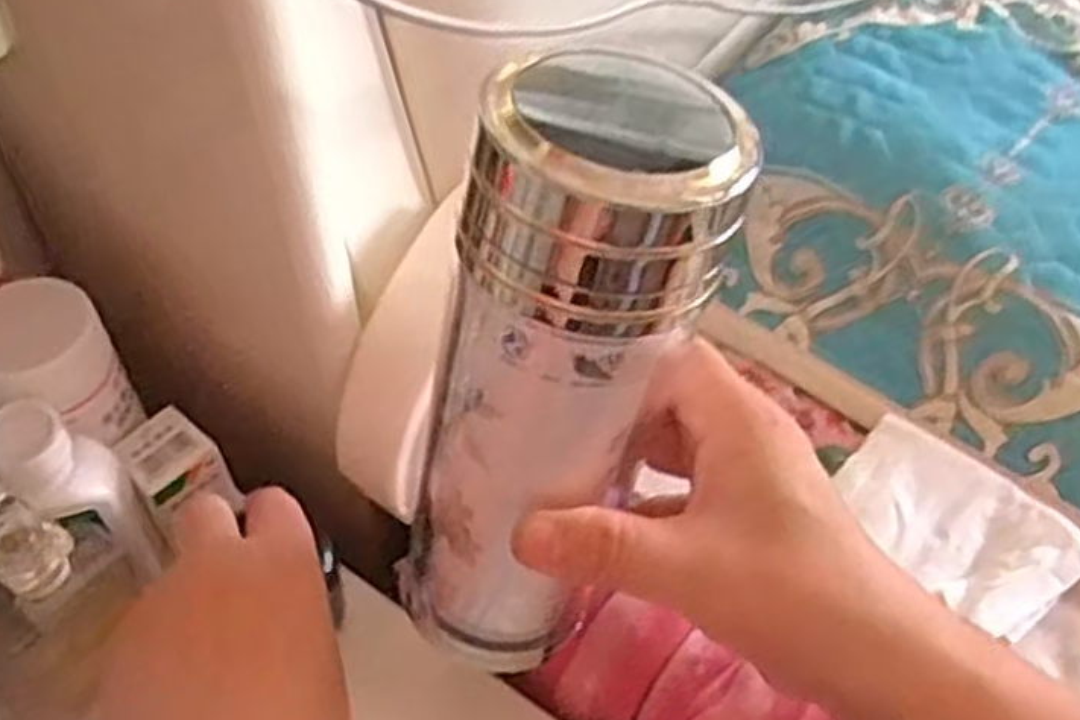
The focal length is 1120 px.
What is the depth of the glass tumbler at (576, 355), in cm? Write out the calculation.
Endpoints: (652, 59), (424, 631)
Real size ≈ 16.9 cm
Size in pixels = sqrt((652 - 424)^2 + (631 - 59)^2) = 616 px
Depth = focal length * real size / size in pixels = 1120 * 16.9 / 616 = 30.7 cm
